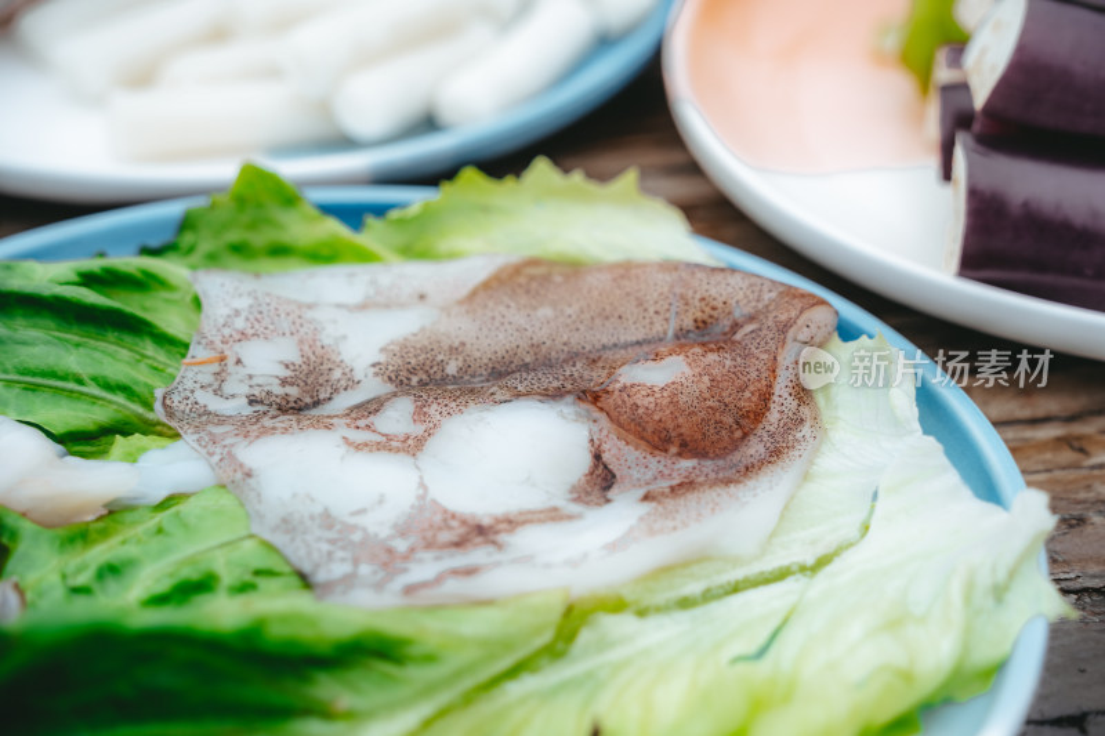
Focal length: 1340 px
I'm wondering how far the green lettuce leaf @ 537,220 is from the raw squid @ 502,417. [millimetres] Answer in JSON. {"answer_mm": 74}
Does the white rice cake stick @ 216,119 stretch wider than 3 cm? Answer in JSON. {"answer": false}
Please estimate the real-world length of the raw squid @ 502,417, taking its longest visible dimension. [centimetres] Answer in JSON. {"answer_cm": 11.5}
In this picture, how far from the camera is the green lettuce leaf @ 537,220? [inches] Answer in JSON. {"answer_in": 11.6}
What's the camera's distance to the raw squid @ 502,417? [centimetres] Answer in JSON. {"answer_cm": 23.4}
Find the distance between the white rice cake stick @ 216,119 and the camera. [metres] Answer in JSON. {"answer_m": 0.358}
